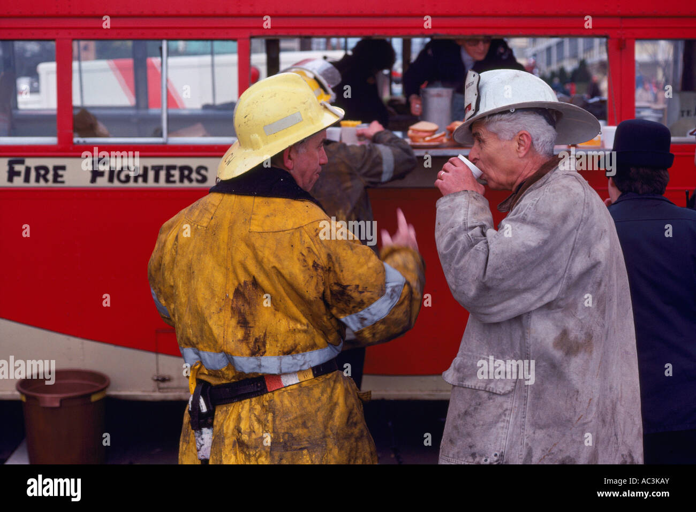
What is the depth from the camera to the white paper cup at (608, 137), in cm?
372.3
